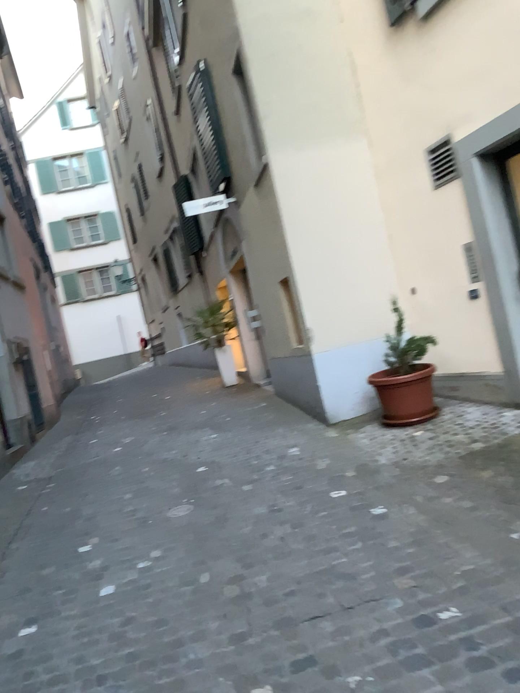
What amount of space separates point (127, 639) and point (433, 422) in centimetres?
308

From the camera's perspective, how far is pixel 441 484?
140 inches

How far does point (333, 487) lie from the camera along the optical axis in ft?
12.8

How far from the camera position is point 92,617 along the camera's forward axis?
2783mm

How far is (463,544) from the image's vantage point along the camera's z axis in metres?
2.78

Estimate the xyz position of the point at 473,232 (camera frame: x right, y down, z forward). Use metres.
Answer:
(1.72, -0.85, 4.59)

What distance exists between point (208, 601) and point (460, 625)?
1.15 m

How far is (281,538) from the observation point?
3244mm

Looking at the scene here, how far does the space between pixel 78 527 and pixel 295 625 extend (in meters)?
2.22

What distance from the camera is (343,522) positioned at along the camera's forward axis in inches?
130

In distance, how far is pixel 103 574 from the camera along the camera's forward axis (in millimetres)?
3248

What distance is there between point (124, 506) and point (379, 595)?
96.1 inches

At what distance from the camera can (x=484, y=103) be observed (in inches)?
171

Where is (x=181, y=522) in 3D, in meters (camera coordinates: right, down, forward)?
(-0.51, 1.21, 3.80)

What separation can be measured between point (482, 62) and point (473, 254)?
145cm

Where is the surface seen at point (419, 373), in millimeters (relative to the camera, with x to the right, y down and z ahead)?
(1366, 294, 4887)

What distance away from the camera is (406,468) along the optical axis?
3.96 meters
